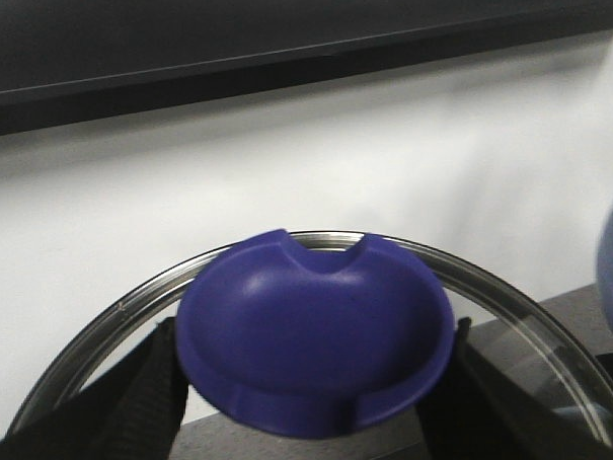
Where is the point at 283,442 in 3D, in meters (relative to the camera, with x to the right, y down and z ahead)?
(-0.020, 0.184, 0.443)

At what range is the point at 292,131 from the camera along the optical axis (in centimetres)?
37.3

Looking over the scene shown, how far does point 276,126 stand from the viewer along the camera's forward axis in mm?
367

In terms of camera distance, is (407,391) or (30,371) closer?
(407,391)

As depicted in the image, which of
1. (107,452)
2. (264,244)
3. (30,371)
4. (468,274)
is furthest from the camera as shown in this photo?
(30,371)

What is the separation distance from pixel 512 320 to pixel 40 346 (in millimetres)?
347

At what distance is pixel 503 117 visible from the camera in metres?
0.436

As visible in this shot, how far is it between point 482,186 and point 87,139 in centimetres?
33.6

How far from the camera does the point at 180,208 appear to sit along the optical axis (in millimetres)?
369

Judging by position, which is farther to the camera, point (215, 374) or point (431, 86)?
point (431, 86)

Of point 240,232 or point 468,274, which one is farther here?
point 240,232

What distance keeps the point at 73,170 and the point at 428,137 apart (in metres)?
0.274

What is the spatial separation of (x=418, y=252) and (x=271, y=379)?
9.4 cm

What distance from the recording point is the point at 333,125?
1.258 ft

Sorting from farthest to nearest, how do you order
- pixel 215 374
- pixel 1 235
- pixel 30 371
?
pixel 30 371, pixel 1 235, pixel 215 374

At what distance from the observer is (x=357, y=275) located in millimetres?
114

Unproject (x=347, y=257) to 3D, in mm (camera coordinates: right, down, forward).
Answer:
(9, 6, 116)

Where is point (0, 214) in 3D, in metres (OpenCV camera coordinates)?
(-0.198, -0.010, 0.326)

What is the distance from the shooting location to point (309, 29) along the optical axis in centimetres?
28.6

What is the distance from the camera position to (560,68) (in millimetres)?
435

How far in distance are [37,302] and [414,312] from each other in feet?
1.109

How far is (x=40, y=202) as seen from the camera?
13.04 inches

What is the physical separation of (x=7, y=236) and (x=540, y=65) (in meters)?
0.433
